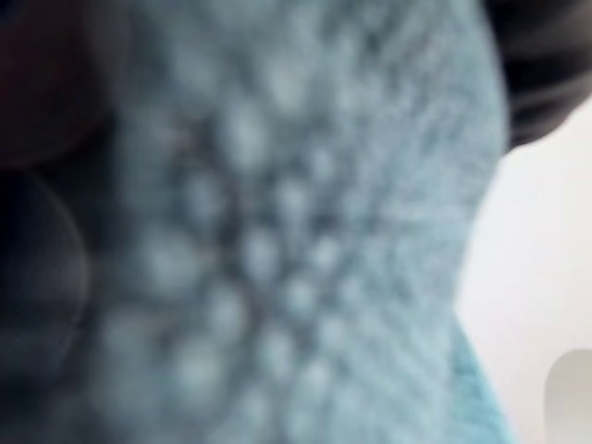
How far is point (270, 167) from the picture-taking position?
35 millimetres

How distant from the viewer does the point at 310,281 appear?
3.6 centimetres

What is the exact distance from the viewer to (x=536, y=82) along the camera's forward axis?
70 millimetres

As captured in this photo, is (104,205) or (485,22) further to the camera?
(485,22)

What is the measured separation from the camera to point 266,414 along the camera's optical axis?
0.134 feet

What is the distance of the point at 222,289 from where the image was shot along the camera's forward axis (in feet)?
0.105

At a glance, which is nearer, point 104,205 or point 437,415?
point 104,205

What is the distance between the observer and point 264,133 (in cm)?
3.4

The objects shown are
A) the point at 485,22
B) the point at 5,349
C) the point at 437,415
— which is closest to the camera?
the point at 5,349

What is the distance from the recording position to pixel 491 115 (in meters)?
0.063

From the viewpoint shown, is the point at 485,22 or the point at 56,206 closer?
the point at 56,206

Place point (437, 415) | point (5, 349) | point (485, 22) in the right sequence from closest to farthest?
point (5, 349) < point (485, 22) < point (437, 415)

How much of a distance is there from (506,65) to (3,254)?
0.090m

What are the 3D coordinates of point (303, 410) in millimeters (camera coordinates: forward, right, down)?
(45, 0, 29)

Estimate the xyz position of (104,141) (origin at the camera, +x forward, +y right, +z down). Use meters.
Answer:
(0.027, -0.019, -0.009)

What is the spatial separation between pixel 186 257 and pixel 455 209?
0.161 feet

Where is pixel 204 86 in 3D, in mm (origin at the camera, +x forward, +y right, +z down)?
(31, -11, -16)

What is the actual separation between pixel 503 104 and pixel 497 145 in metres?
0.015

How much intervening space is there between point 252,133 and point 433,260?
0.039 meters

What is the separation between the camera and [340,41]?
0.037 meters

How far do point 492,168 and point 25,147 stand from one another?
7.7cm

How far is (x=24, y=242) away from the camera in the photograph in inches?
0.95
